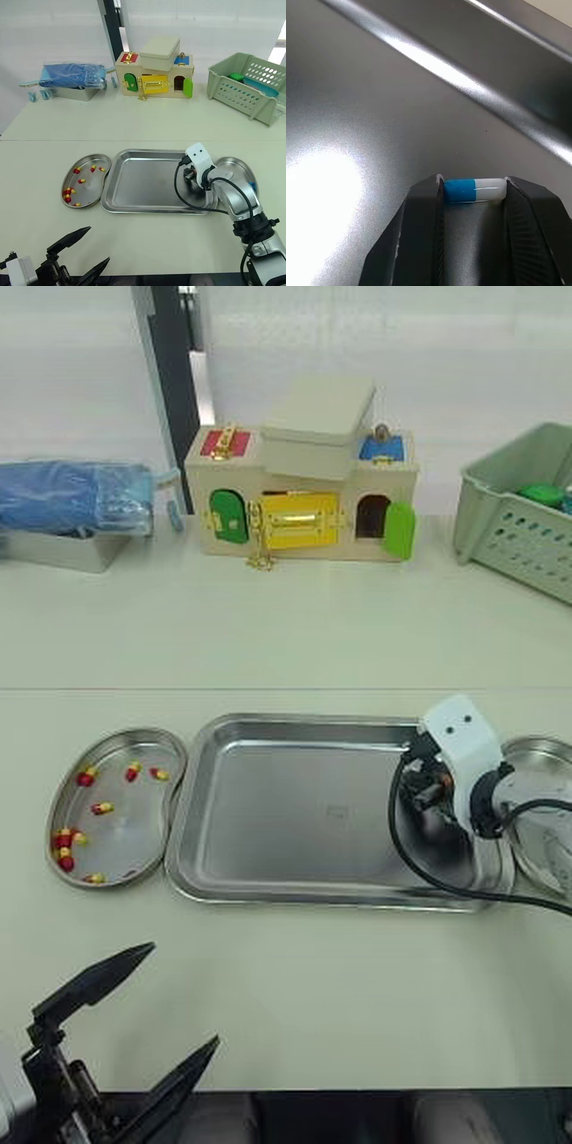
**Question:** How much distance separates the camera from the blue-white capsule @ (473, 191), in inches? Round it. Say it as you would aloud.
**Answer:** Four inches.

**Question:** Estimate depth: the spot at (527, 98). I need it in inches. Round it. Say it as you would aloud.
**Answer:** Four inches.

**Question:** checking depth order, the spot at (379, 10) or the spot at (380, 157) nearer the camera?
**Answer:** The spot at (380, 157).

**Question:** Would the spot at (417, 38) be farther from the viewpoint than the spot at (557, 74)? Answer yes or no.
**Answer:** Yes.

